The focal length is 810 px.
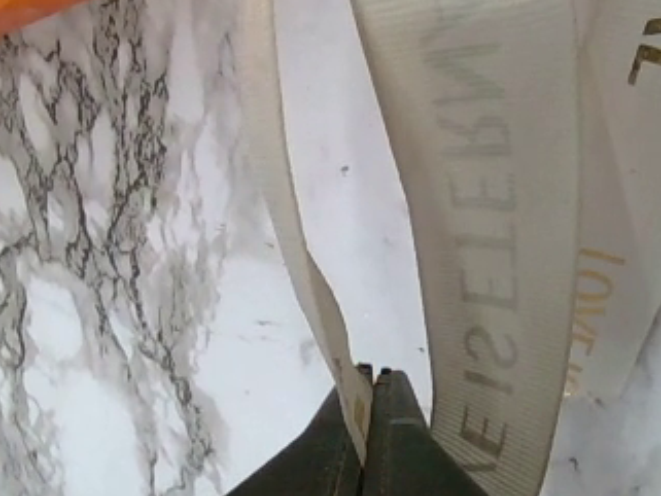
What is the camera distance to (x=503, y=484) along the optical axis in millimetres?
131

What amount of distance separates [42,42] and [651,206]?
15.4cm

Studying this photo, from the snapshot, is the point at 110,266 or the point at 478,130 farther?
the point at 110,266

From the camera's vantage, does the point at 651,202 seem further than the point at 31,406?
No

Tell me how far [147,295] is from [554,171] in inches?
5.99

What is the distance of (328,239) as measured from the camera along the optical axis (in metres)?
0.192

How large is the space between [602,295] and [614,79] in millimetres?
44

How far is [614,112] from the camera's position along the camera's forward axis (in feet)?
0.457

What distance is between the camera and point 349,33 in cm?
16.7

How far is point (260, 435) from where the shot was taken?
0.235 metres

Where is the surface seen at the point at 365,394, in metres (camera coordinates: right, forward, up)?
(0.006, 0.127, -0.023)

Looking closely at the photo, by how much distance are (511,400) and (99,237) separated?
0.478 feet

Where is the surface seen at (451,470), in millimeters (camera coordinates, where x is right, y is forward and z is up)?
(15, 94, -27)

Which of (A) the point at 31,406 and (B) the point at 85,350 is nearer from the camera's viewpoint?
(B) the point at 85,350

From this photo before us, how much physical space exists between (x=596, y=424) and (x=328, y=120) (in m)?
0.091

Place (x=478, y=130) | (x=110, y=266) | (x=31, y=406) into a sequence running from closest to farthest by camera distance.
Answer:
(x=478, y=130) < (x=110, y=266) < (x=31, y=406)

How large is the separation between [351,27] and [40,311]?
0.493 feet

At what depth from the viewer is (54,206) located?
9.34 inches

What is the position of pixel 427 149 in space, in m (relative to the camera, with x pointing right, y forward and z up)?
(0.014, 0.113, 0.014)

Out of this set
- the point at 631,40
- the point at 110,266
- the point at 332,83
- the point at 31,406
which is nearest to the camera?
the point at 631,40

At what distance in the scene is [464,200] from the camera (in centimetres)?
11.4

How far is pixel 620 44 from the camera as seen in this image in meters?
0.134

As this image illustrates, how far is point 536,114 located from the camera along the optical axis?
0.106 m
